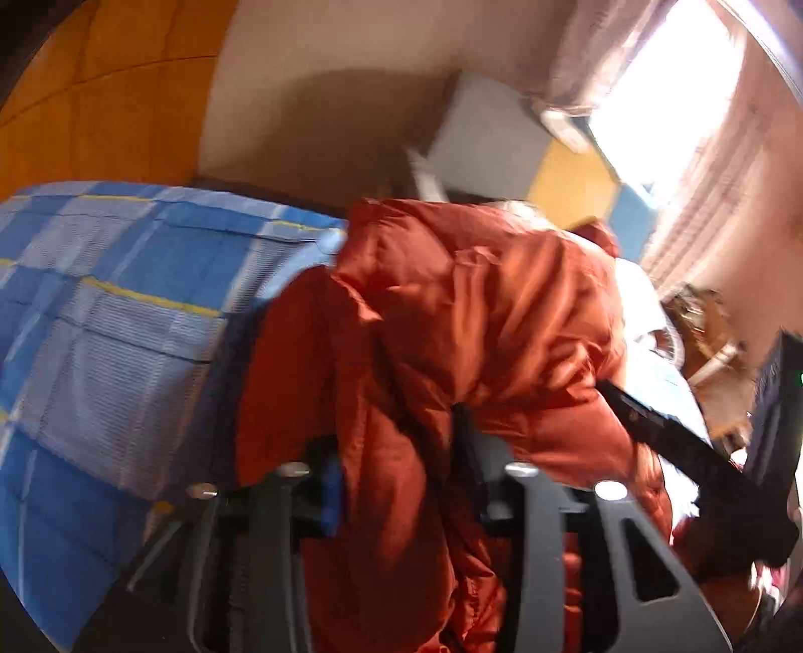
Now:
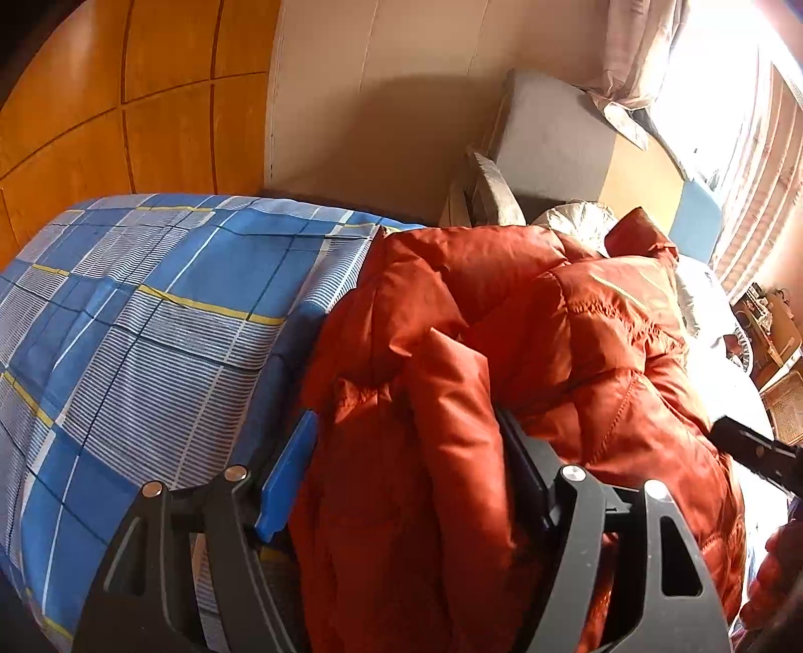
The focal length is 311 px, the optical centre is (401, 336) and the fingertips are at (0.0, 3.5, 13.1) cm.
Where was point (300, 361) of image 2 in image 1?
[234, 349]
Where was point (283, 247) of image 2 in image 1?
[216, 241]
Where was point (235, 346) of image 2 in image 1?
[174, 336]
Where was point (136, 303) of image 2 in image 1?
[79, 295]
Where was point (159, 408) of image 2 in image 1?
[107, 398]
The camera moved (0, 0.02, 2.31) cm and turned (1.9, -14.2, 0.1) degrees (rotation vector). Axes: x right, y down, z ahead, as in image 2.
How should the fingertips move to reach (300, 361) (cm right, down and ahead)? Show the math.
In image 1: (234, 349)
Lens distortion: too large to triangulate
Depth by eye ≈ 19.8 cm
Right of the camera ≈ -6.6 cm
Down from the camera ≈ 1.7 cm
From the fingertips = (right, down, depth) - fingertips = (-6.6, 1.7, 19.8) - (0.0, 3.5, 13.1) = (-6.6, -1.8, 6.7) cm
Would closing now pinch that exact spot? no
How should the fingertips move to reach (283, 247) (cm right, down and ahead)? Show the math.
In image 1: (216, 241)
Lens distortion: too large to triangulate
Depth by eye ≈ 28.5 cm
Right of the camera ≈ -11.7 cm
Down from the camera ≈ -8.9 cm
From the fingertips = (right, down, depth) - fingertips = (-11.7, -8.9, 28.5) - (0.0, 3.5, 13.1) = (-11.7, -12.4, 15.4) cm
Would closing now pinch that exact spot? no
